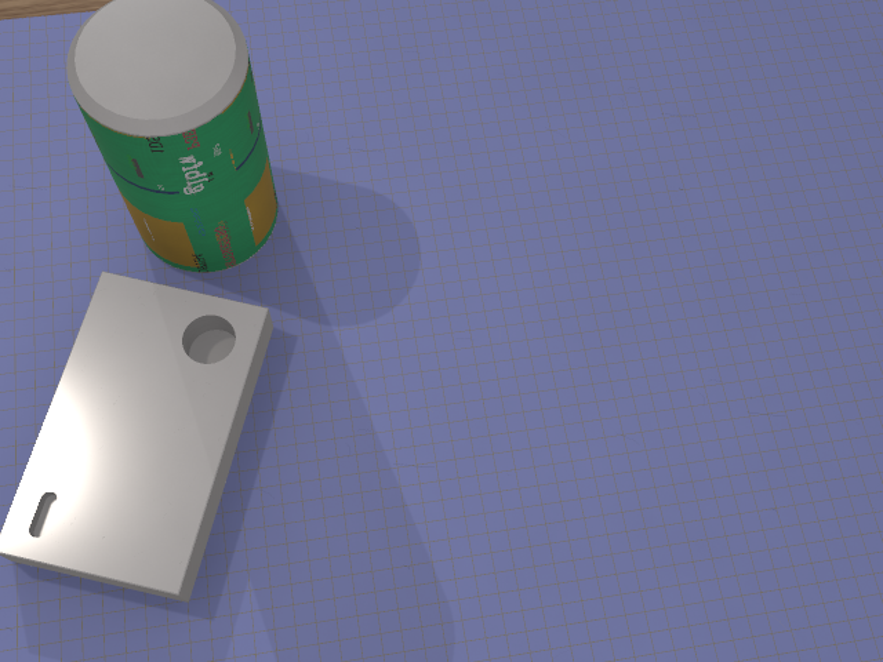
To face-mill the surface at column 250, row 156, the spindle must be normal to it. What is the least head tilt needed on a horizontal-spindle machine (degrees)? 0°
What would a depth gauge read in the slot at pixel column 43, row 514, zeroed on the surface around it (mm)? 6mm
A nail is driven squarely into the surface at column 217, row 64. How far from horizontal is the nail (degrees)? 90°
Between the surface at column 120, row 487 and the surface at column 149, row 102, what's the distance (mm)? 155mm
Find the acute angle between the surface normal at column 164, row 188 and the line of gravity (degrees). 90°
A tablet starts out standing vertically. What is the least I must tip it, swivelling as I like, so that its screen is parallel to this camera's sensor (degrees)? 68°
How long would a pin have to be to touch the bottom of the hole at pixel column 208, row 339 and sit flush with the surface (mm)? 17mm
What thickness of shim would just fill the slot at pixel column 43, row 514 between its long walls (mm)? 7mm
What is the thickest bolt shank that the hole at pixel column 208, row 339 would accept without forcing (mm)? 23mm
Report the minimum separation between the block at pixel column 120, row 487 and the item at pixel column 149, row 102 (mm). 16mm
